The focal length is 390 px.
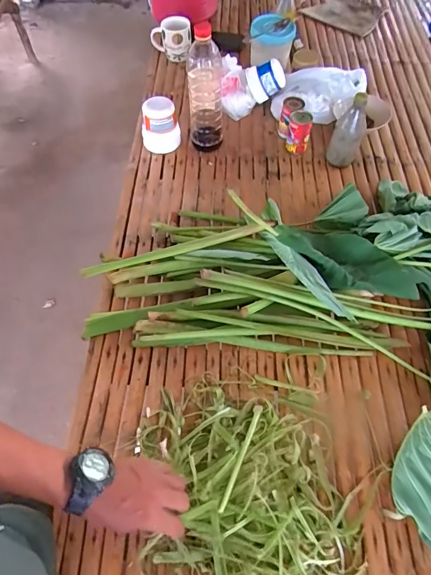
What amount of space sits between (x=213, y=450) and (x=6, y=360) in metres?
1.217

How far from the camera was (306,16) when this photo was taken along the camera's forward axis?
4.183ft

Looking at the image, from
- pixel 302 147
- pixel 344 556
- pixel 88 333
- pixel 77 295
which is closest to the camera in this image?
pixel 344 556

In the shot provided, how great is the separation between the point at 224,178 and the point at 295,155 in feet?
0.606

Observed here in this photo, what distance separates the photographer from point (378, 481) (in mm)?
585

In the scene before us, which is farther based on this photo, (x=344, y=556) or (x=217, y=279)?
(x=217, y=279)

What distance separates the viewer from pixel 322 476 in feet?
1.926

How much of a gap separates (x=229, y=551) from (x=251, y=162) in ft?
2.598

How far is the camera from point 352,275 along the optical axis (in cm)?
72.4

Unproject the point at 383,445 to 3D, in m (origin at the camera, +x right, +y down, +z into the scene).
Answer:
(0.263, 0.248, 0.614)

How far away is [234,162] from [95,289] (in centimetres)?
92.0

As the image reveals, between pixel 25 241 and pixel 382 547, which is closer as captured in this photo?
pixel 382 547

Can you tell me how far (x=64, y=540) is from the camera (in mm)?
556

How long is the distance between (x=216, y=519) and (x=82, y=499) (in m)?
0.184

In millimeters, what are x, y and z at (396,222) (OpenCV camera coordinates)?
(337, -121, 732)

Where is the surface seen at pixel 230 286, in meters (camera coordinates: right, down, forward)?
(0.028, -0.001, 0.719)

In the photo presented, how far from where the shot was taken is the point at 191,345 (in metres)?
0.710

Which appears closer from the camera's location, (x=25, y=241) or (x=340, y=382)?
(x=340, y=382)

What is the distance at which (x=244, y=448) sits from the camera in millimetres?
591

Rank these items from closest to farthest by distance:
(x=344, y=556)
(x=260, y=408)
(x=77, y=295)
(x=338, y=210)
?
(x=344, y=556)
(x=260, y=408)
(x=338, y=210)
(x=77, y=295)

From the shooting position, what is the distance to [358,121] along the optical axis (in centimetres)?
84.1

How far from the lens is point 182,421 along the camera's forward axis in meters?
0.634

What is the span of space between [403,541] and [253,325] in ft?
1.240
